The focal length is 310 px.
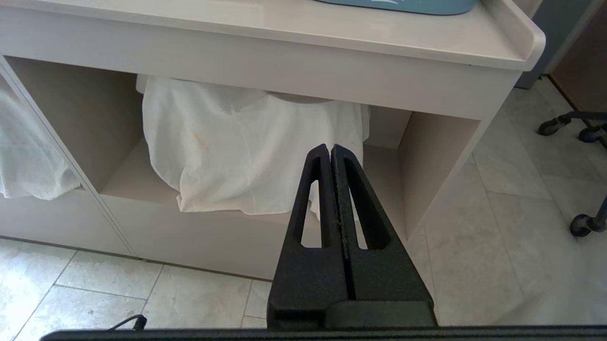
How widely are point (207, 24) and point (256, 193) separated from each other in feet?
1.413

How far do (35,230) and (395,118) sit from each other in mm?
1225

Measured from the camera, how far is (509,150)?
64.82 inches

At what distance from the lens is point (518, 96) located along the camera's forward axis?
196.6 centimetres

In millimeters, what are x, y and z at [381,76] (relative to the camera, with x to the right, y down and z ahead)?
(109, -137, 453)

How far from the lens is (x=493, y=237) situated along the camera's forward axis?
1291mm

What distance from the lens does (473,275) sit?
3.863 ft

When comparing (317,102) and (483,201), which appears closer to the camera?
(317,102)

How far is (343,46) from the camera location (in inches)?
16.62

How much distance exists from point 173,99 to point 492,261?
4.171ft

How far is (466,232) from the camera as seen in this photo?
1296 mm

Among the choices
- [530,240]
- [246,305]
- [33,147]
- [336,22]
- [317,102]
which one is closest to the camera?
[336,22]

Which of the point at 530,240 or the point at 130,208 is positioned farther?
the point at 530,240

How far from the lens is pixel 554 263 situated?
1.257m

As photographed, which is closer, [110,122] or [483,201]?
[110,122]

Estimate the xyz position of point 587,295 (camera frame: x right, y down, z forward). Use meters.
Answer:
(1.077, 0.481, 1.185)

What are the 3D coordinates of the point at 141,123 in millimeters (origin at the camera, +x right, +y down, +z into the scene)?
(-500, -142, 937)

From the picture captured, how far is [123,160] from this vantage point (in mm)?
878

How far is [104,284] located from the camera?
1.037m

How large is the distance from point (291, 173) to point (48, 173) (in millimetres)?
643

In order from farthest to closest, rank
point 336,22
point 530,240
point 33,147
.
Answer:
point 530,240
point 33,147
point 336,22

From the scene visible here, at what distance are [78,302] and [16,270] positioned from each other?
10.38 inches

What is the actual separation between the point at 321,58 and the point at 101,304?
42.16 inches
